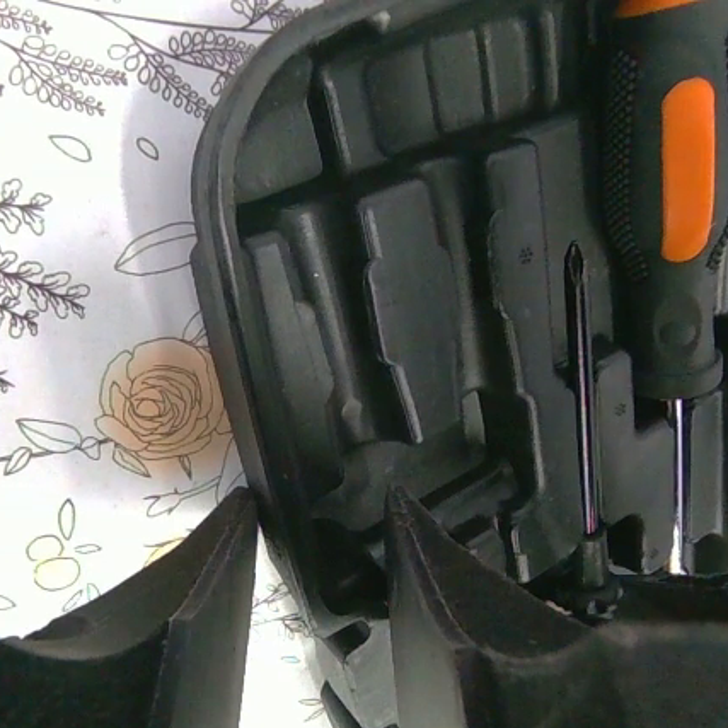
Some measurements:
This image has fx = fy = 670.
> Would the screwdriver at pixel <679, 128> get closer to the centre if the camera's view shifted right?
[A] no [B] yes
B
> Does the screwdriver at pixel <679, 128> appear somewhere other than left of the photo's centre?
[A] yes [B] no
A
